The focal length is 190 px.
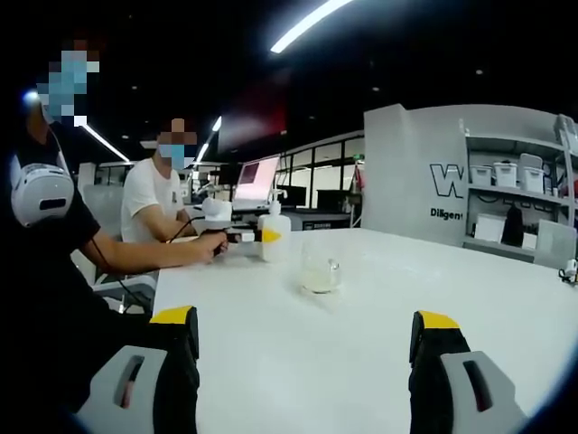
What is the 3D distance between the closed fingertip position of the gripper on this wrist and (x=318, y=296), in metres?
0.201

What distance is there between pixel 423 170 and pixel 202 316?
2.877 m

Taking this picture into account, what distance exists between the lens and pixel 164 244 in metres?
0.368

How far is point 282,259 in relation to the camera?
500 millimetres

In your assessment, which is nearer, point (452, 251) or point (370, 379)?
point (370, 379)

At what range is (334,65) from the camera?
182.8 cm

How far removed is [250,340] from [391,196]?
9.328 feet

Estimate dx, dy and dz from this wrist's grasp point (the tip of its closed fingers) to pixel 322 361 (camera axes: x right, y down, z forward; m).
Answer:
(0.013, 0.084, 0.030)

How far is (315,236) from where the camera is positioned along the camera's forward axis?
90.7cm

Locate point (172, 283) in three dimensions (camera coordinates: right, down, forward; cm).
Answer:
(-24.2, 11.2, 29.5)

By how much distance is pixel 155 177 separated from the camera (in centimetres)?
65.0

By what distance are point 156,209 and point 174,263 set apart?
40.9cm

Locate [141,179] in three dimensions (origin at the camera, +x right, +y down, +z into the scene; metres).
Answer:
(-0.644, -0.187, 0.563)

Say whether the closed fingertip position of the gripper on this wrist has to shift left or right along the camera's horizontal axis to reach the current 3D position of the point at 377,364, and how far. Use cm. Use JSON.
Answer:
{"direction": "right", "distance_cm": 6.9}

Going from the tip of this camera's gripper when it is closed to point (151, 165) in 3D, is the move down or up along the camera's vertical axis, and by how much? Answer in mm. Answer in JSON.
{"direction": "up", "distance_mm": 319}

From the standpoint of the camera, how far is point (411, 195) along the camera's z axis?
2.367m

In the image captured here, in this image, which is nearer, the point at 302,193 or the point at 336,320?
the point at 336,320

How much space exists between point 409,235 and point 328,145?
269.2 cm

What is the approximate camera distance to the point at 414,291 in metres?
0.319

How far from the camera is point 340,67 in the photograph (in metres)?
1.846

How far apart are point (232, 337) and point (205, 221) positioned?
0.305m

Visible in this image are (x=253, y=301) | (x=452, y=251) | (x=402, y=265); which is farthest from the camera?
(x=452, y=251)

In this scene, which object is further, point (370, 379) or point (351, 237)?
point (351, 237)

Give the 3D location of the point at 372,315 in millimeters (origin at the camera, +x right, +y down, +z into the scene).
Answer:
(111, 136, 250)

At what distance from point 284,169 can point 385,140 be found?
2.987 m

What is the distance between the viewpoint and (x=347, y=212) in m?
2.906

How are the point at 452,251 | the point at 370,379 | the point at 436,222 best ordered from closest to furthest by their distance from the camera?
the point at 370,379
the point at 452,251
the point at 436,222
